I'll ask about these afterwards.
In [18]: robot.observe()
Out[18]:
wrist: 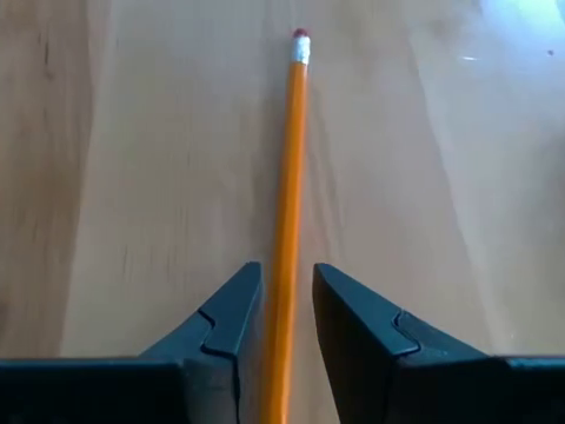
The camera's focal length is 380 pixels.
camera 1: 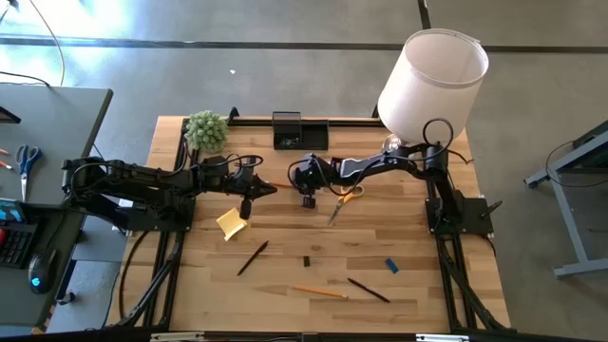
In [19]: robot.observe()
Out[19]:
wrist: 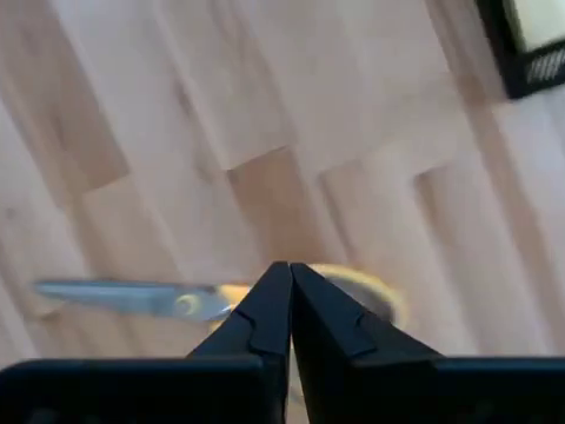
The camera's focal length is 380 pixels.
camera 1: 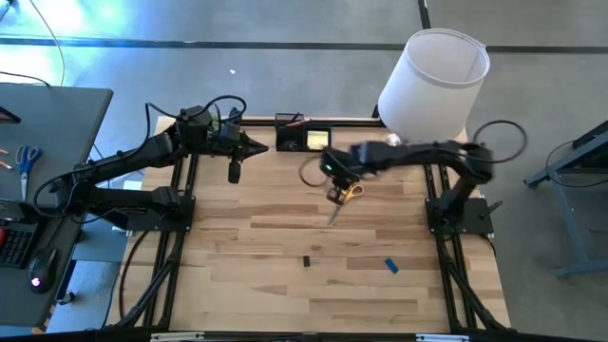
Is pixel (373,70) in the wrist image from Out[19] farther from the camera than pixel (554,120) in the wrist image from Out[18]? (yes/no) Yes.
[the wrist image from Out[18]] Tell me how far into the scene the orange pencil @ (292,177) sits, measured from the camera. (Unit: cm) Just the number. 13.5
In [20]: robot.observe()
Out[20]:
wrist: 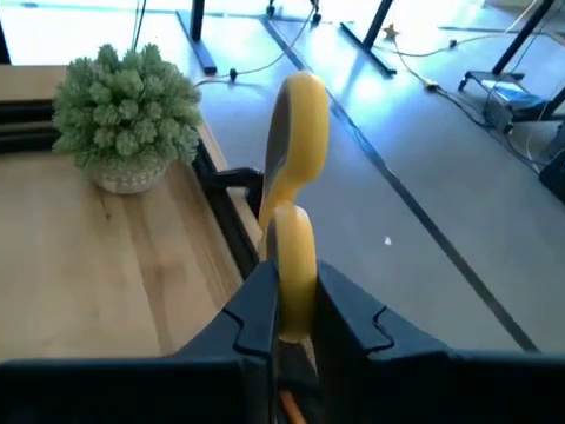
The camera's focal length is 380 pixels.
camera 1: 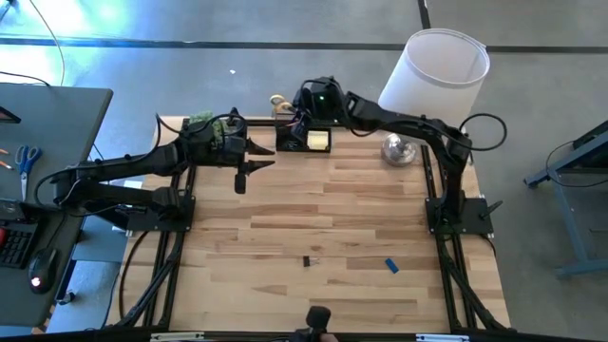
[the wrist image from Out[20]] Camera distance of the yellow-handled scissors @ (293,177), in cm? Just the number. 10.9
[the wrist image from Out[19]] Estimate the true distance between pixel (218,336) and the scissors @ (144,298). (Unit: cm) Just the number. 14.9
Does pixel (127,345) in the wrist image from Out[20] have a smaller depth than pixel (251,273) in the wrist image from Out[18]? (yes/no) No.
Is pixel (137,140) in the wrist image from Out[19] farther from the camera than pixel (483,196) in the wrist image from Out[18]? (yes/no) Yes.
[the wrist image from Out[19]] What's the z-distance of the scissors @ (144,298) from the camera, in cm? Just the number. 19.7
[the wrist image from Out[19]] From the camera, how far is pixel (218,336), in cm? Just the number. 6.4
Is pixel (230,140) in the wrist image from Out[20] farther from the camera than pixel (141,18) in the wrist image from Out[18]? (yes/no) Yes.
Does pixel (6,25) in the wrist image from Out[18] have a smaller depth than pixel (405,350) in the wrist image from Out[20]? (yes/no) No.
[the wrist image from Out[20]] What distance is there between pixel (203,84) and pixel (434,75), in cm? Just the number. 188.4
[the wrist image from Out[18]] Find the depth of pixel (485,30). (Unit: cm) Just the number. 19.0
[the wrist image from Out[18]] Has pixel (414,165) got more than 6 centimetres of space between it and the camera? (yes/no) Yes.
